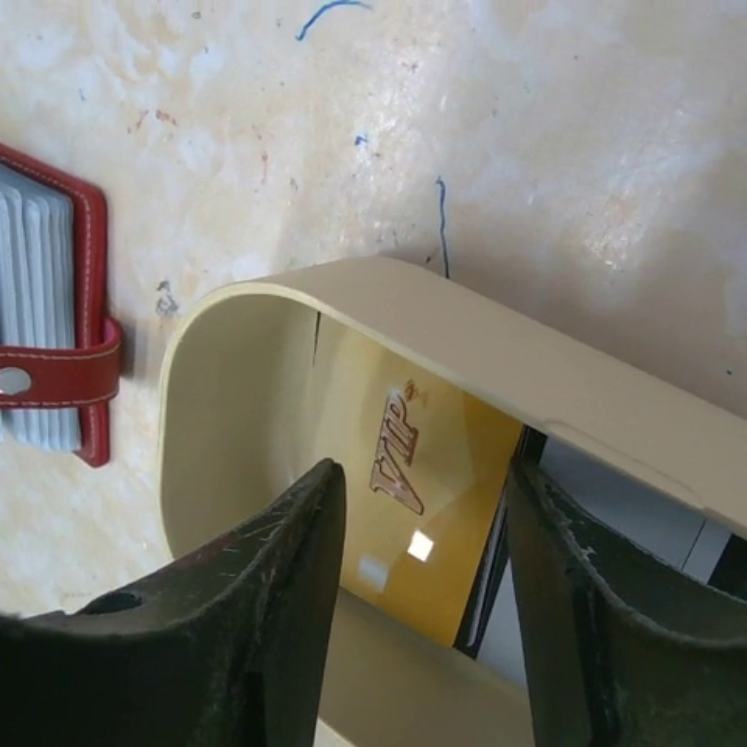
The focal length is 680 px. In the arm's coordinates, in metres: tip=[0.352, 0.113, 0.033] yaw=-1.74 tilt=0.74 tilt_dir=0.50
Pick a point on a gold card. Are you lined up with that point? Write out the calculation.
Gold card: at (403, 425)
Spot straight below the gripper: (442, 459)
Gap right in the picture ~ -0.010 m
Gap up in the picture ~ 0.006 m
Picture right, in the arm's axes = (cos(yaw), sin(yaw)) = (cos(-1.74), sin(-1.74)) = (-0.168, -0.986)
Picture up, in the arm's axes = (-sin(yaw), cos(yaw)) = (0.986, -0.168)
Move = gap right * picture right + gap up * picture up = -0.010 * (-0.168, -0.986) + 0.006 * (0.986, -0.168) = (0.008, 0.009) m
Target = tip + move = (0.352, 0.113) + (0.008, 0.009) = (0.360, 0.122) m
Length of the move = sqrt(0.008**2 + 0.009**2) = 0.012 m
Lined up (within 0.02 m)? 0.012 < 0.02, so yes
